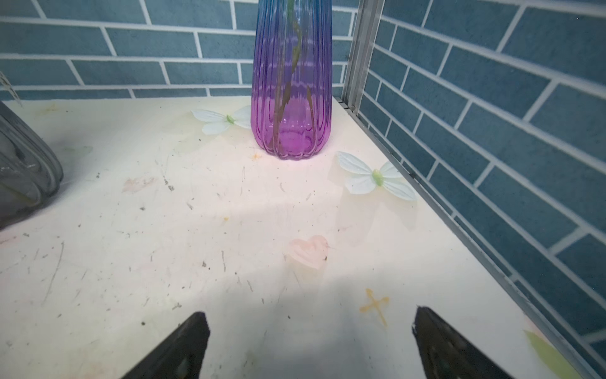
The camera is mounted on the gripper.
Question: What's farther from the viewpoint: pixel (185, 32) or pixel (287, 305)? Answer in a sentence.
Answer: Of pixel (185, 32) and pixel (287, 305), the more remote from the camera is pixel (185, 32).

Question: For this photo, is pixel (155, 63) or pixel (133, 305) closer to the camera? Answer in a sentence.
Answer: Measured from the camera, the closer of pixel (155, 63) and pixel (133, 305) is pixel (133, 305).

Question: 20 centimetres — is the tabletop at (295, 327) closer than that to the camera? Reply YES or NO.
Answer: YES

Question: Depth of pixel (323, 247) from the viewer in centimetres? Answer in a sentence.
Answer: The distance from the camera to pixel (323, 247) is 20.1 centimetres.

Question: What depth does the camera see pixel (61, 311) at in centimetres? Answer in a sentence.
Answer: The camera sees pixel (61, 311) at a depth of 14.3 centimetres.

Question: I want to know how far pixel (355, 313) is from the camera. In centimetres, please. Answer in a sentence.
Answer: The distance between the lens and pixel (355, 313) is 16.3 centimetres.

